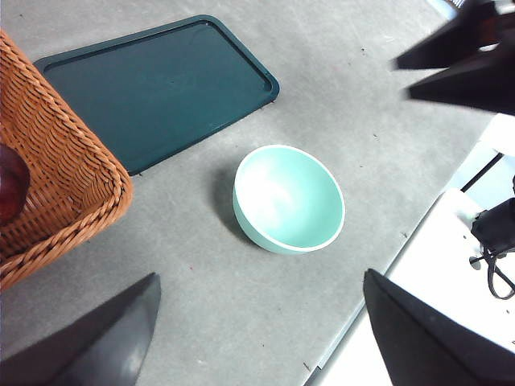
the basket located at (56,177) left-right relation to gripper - left
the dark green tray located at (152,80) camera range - 43.7 cm
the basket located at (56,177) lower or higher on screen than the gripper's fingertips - higher
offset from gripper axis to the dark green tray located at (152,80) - left by 13.3 cm, up by 4.4 cm
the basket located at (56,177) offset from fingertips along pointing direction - 20.8 cm
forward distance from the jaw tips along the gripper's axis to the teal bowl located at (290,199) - 29.9 cm
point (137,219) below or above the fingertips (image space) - above
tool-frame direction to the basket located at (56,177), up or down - down
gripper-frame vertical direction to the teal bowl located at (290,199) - down
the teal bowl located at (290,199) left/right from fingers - right by 3.0 cm
